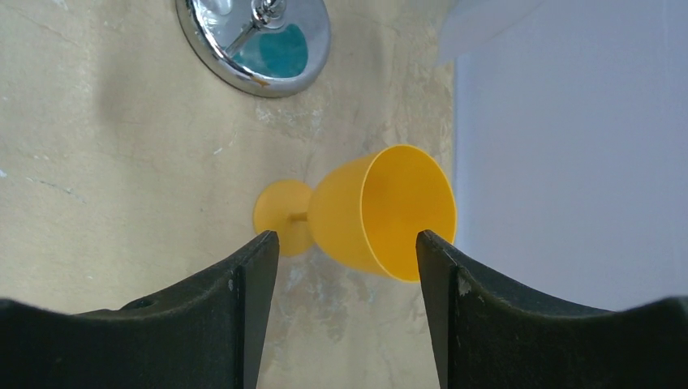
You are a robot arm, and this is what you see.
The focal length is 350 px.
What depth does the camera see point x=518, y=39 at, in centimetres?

About 47.2 centimetres from the camera.

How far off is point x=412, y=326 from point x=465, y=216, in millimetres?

The distance is about 172 millimetres.

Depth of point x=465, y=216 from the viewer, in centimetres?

Close to 50.6 centimetres.

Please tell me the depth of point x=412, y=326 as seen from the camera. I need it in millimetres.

442 millimetres, roughly.

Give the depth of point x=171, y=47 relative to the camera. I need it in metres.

Maybe 0.292 metres.

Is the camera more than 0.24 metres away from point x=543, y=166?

Yes

